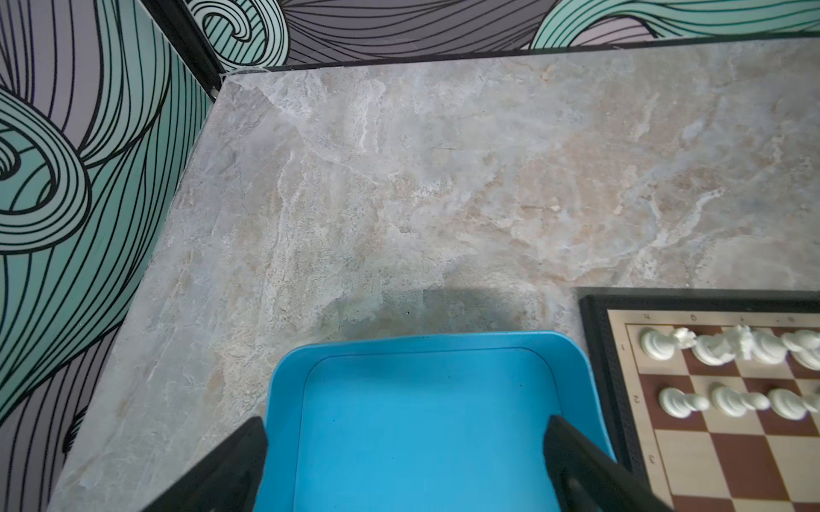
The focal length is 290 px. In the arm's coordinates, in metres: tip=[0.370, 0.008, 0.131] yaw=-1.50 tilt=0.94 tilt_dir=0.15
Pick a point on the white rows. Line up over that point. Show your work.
White rows: at (665, 346)
Where the gripper would land: (419, 424)
Offset right in the image: about 0.161 m
Offset up in the image: about 0.041 m
Image right, in the arm's axes = (cos(yaw), sin(yaw)) = (cos(-1.50), sin(-1.50)) = (0.071, -0.997)
Image up, in the arm's axes = (-sin(yaw), cos(yaw)) = (0.997, 0.071)
Move = offset right * image right + offset up * image up = 0.161 * (0.071, -0.997) + 0.041 * (0.997, 0.071) = (0.052, -0.158) m
Goal = tip + move = (0.370, 0.008) + (0.052, -0.158) = (0.422, -0.150) m
Length of the move = sqrt(0.052^2 + (-0.158)^2) = 0.166 m
Already lined up (within 0.02 m)? 0.166 >= 0.02, so no
